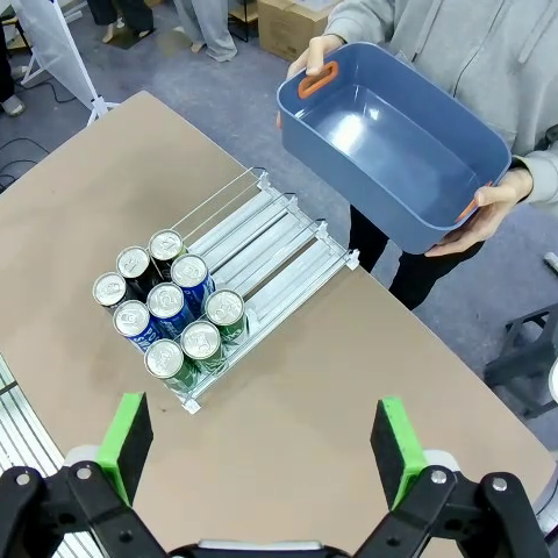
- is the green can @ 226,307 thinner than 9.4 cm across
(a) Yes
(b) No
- (a)
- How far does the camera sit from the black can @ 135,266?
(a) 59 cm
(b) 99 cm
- (a)
